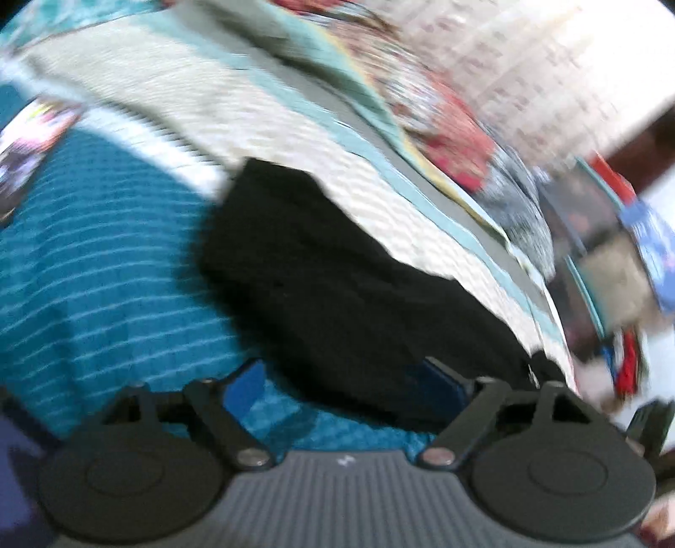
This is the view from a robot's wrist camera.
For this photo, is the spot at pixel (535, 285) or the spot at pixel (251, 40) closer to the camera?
spot at pixel (251, 40)
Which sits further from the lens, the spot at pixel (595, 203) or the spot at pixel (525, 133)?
spot at pixel (525, 133)
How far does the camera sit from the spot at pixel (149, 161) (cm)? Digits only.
20.3
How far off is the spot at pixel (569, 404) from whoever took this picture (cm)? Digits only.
7.2
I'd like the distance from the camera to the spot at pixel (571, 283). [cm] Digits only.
100.6
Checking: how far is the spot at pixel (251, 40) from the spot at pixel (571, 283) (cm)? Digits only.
130.7
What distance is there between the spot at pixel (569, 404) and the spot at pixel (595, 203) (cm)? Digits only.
155.0
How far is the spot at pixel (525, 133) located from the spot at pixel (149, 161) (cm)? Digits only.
166.8
